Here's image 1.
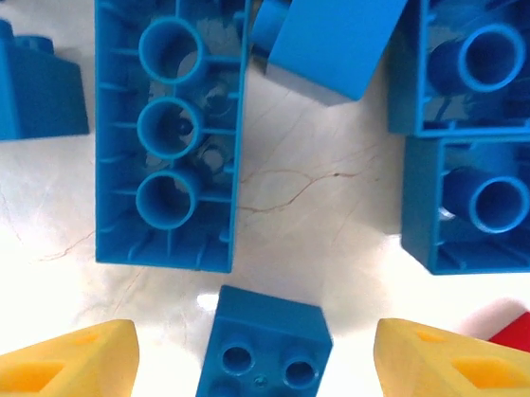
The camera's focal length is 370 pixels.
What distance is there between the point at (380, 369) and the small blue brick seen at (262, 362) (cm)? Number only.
2.9
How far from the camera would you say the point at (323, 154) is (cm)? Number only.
10.3
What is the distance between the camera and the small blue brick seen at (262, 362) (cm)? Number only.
9.6
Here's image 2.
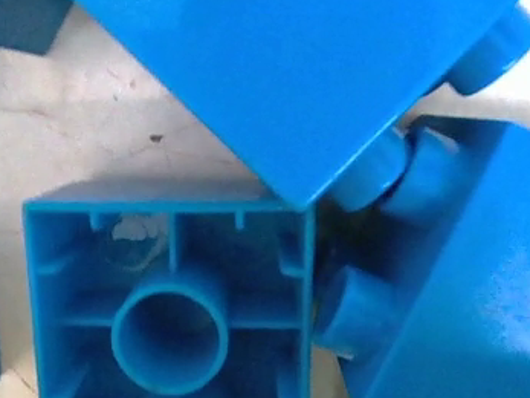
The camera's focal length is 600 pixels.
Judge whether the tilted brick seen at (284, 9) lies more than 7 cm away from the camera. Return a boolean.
False
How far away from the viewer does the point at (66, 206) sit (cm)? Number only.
6.4
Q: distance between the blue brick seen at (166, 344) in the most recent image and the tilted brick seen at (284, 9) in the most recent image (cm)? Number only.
4.4
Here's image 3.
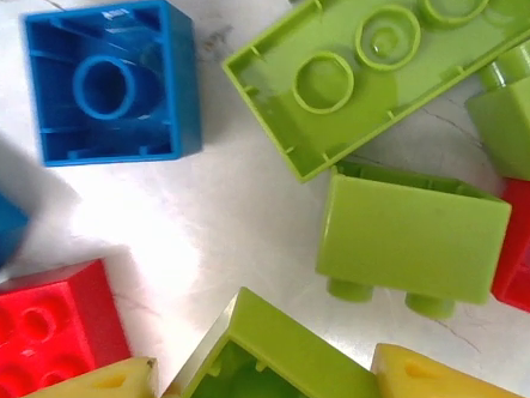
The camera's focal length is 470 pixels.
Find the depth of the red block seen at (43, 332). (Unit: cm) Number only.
11.1
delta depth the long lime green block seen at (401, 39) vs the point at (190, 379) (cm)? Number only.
2.3
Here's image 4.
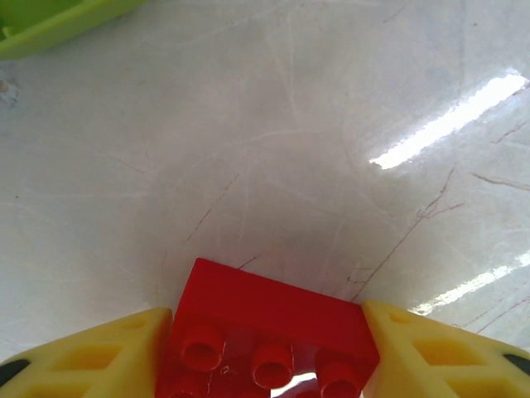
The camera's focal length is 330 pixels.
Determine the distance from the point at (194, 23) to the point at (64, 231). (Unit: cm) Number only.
6.3
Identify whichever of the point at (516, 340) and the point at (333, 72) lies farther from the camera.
point at (516, 340)
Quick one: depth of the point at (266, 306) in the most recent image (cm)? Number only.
7.9
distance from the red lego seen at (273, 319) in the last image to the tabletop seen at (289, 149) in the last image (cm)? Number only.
4.0
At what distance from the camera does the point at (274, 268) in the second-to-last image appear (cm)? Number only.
12.1
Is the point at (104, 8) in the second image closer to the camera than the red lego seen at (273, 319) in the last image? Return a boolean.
True
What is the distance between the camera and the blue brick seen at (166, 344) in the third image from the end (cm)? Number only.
7.5
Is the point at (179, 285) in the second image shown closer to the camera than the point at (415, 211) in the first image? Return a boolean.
True
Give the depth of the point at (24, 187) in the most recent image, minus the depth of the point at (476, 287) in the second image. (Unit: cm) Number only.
2.6
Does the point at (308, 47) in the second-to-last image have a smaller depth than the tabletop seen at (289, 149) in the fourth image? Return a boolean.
False
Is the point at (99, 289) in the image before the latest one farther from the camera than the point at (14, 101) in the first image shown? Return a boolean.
True
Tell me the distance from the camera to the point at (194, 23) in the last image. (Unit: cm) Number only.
6.6
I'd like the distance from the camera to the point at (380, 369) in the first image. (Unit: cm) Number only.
9.2
